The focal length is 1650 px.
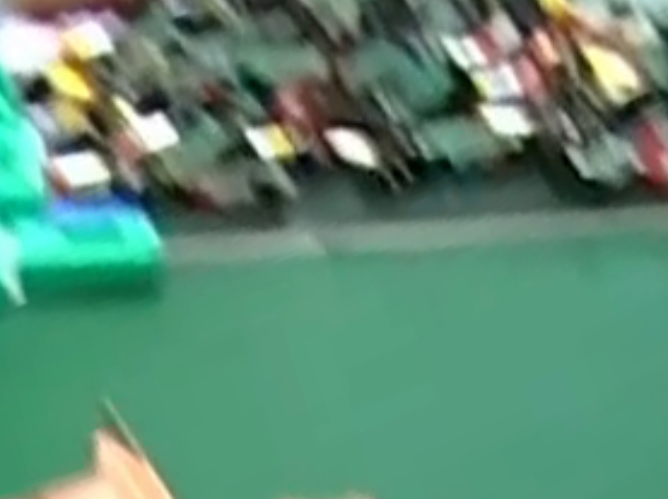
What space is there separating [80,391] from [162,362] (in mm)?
41

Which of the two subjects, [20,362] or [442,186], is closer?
[20,362]

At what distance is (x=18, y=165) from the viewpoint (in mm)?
783

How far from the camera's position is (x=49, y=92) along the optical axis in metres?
0.850

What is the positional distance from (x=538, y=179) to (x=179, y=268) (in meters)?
0.185

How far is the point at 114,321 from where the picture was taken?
75.6 cm

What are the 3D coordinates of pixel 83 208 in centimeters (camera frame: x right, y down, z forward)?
(-11.8, -1.9, 77.1)

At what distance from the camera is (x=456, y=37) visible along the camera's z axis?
864 millimetres

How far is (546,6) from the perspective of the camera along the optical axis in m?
0.938

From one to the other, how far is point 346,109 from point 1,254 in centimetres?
19.1

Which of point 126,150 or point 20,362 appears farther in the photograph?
point 126,150

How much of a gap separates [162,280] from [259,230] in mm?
52

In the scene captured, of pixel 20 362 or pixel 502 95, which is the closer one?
pixel 20 362

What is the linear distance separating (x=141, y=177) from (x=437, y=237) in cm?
14.3

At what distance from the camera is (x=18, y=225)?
0.755 m

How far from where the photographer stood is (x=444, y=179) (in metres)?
0.818

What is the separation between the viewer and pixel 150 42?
862mm

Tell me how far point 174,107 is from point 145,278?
104mm

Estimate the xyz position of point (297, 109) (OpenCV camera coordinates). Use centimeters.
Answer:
(-1.8, -7.0, 83.5)

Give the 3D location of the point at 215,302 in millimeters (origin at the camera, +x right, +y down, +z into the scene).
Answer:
(-55, 25, 768)

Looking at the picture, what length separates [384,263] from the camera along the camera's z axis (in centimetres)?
76.9
